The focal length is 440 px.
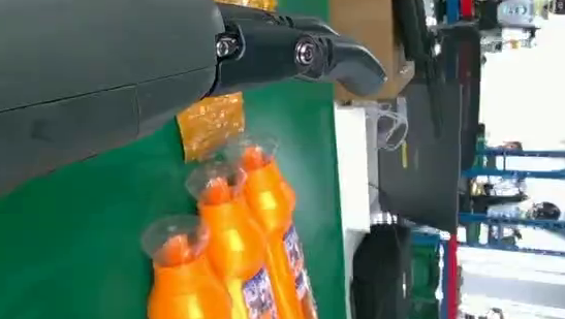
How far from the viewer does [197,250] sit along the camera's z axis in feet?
1.239

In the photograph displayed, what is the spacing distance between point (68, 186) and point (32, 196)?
0.099 feet

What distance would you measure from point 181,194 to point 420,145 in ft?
2.426

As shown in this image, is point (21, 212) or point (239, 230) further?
point (239, 230)

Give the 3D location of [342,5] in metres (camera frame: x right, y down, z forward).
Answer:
(0.100, -0.260, 0.767)

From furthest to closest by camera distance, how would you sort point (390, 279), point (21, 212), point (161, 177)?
point (390, 279) > point (161, 177) > point (21, 212)

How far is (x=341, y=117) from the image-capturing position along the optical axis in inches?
33.53

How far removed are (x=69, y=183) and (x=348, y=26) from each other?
573 mm

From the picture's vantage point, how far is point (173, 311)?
1.211ft

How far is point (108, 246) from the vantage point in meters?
0.361

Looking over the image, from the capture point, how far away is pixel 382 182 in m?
1.149

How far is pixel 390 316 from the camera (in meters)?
1.013

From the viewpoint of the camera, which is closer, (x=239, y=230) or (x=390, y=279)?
(x=239, y=230)

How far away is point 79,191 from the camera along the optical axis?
1.099ft

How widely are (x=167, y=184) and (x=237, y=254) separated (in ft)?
0.317

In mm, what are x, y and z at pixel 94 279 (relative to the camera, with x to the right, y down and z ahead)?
(-152, 97, 347)

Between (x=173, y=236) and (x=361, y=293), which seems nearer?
(x=173, y=236)

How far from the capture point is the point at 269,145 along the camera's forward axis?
500 millimetres

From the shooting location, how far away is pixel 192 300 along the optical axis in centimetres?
37.2

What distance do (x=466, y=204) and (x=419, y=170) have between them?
3633mm

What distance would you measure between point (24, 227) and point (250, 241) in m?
0.212

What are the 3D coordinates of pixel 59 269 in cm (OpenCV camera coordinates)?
(-16.6, 8.2, 31.8)

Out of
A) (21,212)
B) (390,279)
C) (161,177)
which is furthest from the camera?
(390,279)
